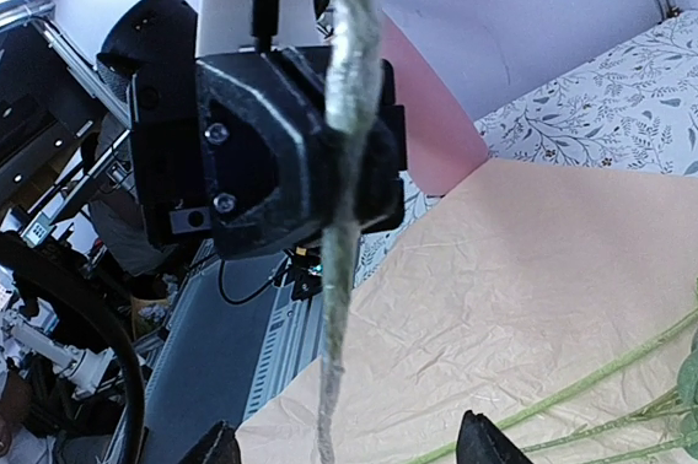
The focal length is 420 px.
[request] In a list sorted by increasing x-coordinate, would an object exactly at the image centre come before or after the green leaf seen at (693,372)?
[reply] before
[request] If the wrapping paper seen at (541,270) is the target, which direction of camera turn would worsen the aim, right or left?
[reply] left
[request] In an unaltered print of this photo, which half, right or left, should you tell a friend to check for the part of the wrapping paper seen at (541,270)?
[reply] right
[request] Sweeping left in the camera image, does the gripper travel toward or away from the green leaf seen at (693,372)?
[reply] away from
